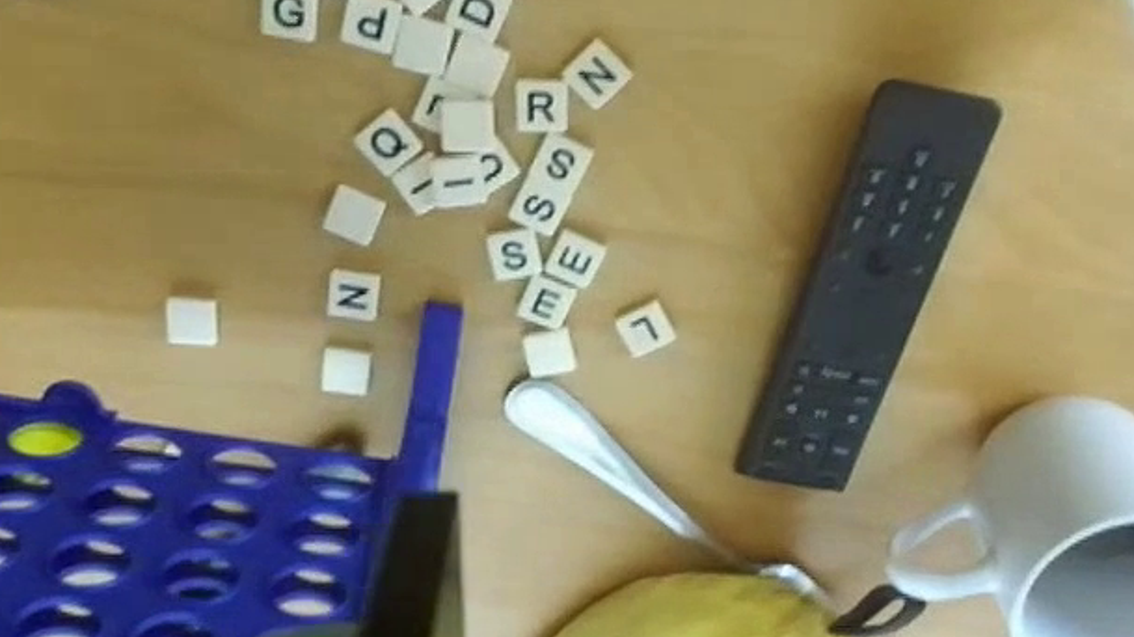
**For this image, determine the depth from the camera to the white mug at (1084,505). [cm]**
47.9 cm

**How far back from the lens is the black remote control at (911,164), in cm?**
48.2 cm

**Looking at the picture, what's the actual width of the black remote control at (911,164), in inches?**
1.7 in

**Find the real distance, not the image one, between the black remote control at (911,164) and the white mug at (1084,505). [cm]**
13.4 cm

